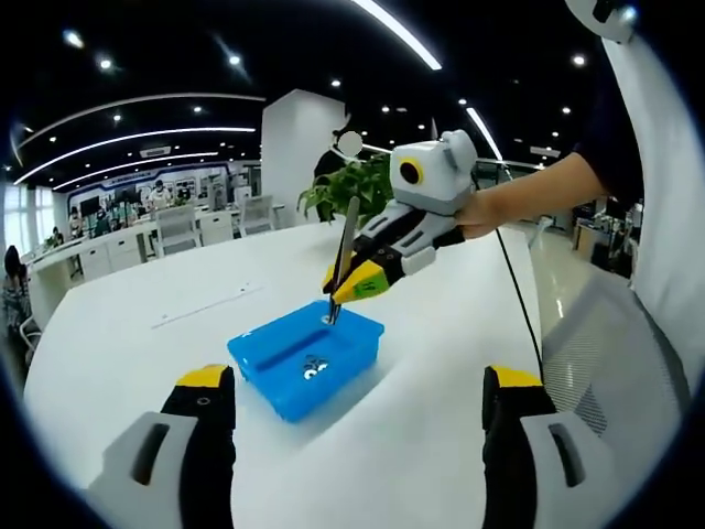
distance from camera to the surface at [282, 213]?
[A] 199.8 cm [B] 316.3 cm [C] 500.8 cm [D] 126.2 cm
B
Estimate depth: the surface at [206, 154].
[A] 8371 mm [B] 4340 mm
B
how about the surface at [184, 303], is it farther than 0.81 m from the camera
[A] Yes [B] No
B
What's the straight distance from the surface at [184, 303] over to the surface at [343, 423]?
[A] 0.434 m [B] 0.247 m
A
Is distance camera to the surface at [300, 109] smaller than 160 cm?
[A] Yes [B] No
B
